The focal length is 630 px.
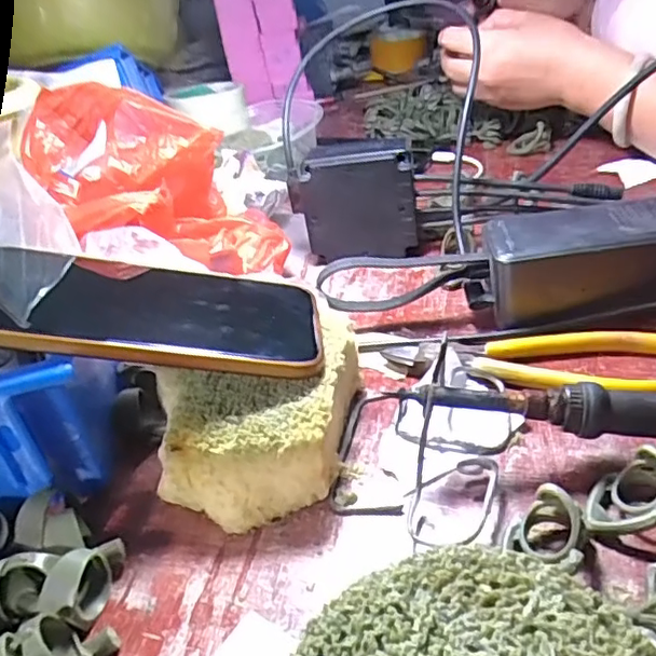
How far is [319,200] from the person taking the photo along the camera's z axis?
43.9 cm

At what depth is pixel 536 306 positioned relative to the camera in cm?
34.9

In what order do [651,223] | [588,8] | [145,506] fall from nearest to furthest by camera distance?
[145,506] → [651,223] → [588,8]

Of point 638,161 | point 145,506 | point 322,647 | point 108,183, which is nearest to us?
point 322,647

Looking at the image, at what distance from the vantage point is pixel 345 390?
0.313m

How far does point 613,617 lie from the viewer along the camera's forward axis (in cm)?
17.1

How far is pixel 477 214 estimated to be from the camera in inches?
17.30

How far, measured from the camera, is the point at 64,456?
284 millimetres

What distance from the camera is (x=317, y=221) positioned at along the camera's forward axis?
45.3 cm

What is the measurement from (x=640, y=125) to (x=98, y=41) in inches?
21.03

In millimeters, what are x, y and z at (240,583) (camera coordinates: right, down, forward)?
(-34, 100, 246)

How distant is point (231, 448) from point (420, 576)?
3.95 inches

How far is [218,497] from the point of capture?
26.4cm

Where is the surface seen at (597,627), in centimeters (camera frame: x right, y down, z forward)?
(7.2, 8.0, 16.7)

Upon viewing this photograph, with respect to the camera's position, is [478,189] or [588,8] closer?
[478,189]

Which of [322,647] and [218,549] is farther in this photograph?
[218,549]

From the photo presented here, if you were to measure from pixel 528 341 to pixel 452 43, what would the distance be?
333 millimetres

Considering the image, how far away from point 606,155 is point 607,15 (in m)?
0.127

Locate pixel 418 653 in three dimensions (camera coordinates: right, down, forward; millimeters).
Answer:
(24, 86, 166)

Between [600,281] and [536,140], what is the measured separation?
0.285 m

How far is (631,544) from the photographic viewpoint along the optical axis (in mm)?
233

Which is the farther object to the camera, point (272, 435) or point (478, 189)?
point (478, 189)

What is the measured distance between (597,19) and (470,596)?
571 millimetres
